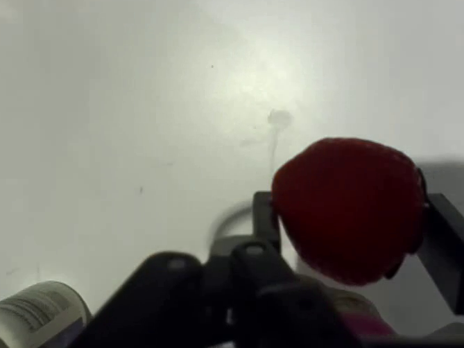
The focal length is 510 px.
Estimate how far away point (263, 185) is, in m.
0.284
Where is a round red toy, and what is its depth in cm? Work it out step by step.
Position in the image: (346, 207)
Opposite edges: (311, 144), (398, 267)
Size in pixels = √((398 - 311)² + (267 - 144)²) = 151 px
True size ≈ 4.5 cm
Depth = focal length · true size / size in pixels = 510 · 4.5 / 151 = 15.2 cm
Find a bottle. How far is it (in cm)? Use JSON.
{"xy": [28, 325], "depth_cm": 25.1}
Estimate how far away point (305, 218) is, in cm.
14.9
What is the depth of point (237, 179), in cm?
28.6
